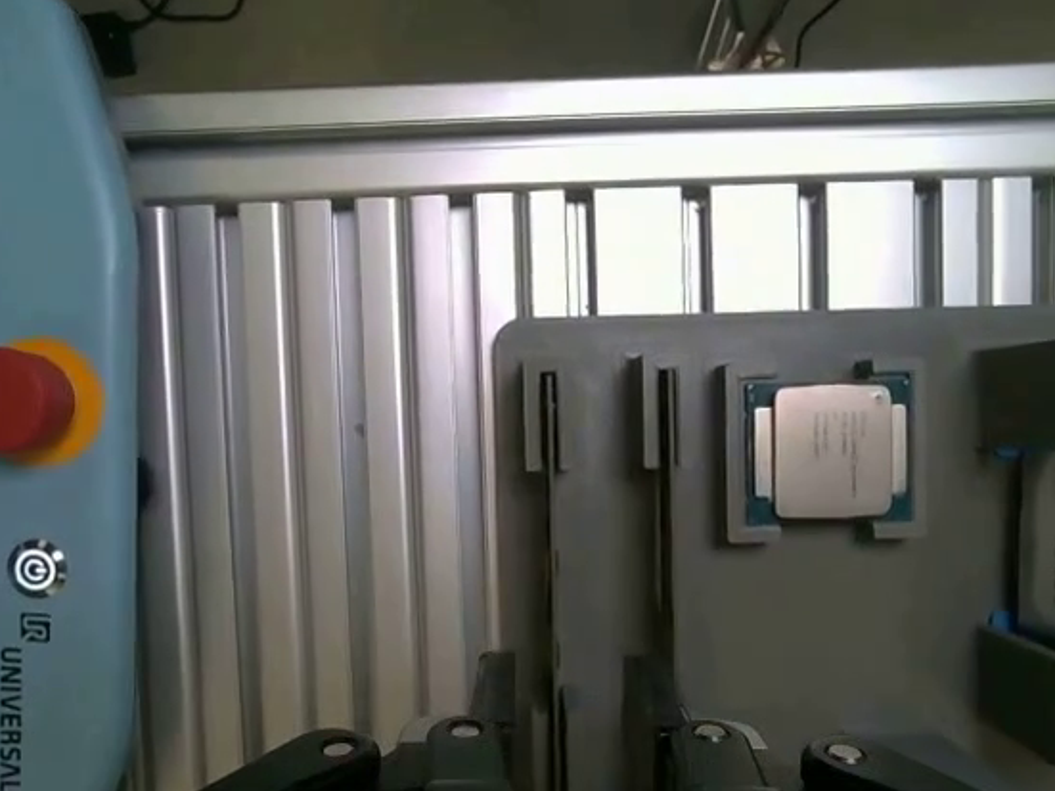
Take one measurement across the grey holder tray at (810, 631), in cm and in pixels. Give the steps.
True size ≈ 17.5 cm
Edges: (502, 583), (1011, 579)
Size in the image = sqrt((1011 - 502)^2 + (583 - 579)^2) = 509 px
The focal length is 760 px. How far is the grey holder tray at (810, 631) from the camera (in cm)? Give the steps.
Distance from the camera = focal length * true size / size in the image = 760 * 17.5 / 509 = 26.1 cm
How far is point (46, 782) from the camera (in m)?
0.23
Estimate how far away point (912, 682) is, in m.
0.26
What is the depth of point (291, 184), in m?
0.26
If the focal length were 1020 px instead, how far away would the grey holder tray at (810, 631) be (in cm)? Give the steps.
Distance from the camera = focal length * true size / size in the image = 1020 * 17.5 / 509 = 35.1 cm
